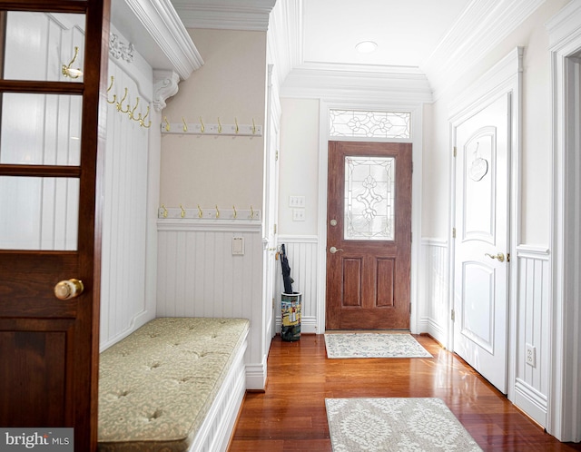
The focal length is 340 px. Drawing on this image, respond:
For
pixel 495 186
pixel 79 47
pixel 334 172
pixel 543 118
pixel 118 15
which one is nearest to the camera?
pixel 79 47

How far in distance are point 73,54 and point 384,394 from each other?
2362 mm

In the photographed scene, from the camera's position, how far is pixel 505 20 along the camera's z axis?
7.45 ft

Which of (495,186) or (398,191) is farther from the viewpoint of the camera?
(398,191)

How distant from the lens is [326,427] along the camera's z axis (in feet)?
5.88

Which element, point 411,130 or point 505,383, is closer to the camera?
point 505,383

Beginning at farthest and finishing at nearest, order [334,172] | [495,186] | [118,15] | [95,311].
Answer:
[334,172]
[495,186]
[118,15]
[95,311]

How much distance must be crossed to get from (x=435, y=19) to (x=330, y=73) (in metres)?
1.04

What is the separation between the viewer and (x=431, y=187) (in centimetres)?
342

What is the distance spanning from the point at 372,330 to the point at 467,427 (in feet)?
5.33

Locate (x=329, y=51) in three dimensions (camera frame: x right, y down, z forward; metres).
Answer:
(0.35, -1.55, 3.03)

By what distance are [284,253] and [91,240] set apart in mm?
2454

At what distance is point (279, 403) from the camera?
203 centimetres

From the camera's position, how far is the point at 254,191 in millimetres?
2131

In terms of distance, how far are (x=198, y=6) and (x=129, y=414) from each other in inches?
86.6

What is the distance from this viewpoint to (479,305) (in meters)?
2.53

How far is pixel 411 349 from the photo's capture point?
9.69ft

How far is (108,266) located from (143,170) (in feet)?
2.03

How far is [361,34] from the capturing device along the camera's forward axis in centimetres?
275

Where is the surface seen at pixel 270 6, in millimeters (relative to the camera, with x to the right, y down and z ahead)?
(-124, -1336, 2076)

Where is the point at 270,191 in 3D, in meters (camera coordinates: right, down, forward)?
(-0.15, -0.26, 2.50)

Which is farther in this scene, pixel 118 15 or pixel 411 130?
pixel 411 130

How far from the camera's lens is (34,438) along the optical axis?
908 mm
